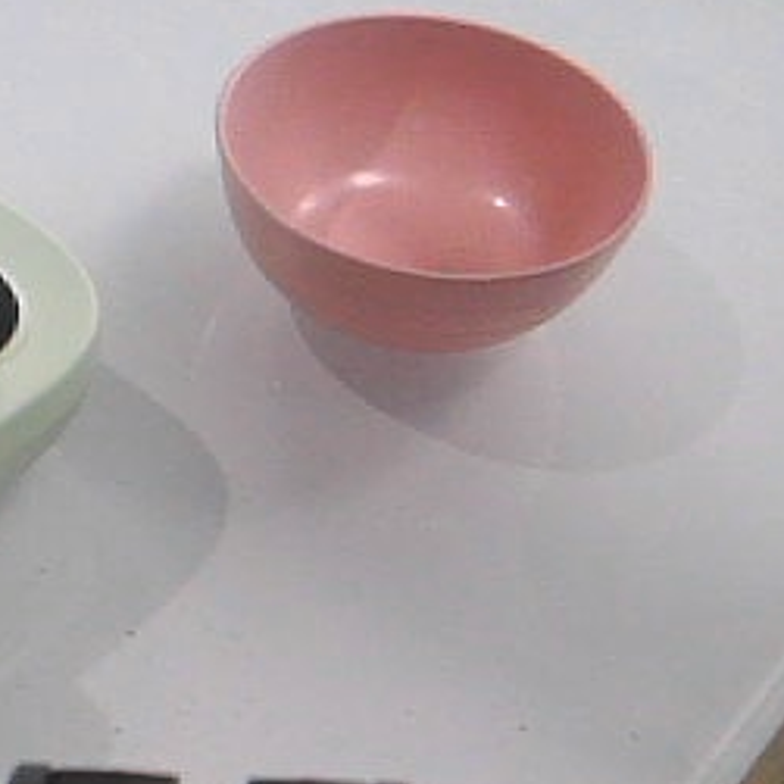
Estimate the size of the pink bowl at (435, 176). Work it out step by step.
Actual span ≈ 12.9 cm
Edges: (226, 182), (648, 182)
Apparent span = 648 − 226 = 422 px
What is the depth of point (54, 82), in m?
0.574
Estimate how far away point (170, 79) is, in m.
0.582
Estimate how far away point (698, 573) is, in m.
0.445
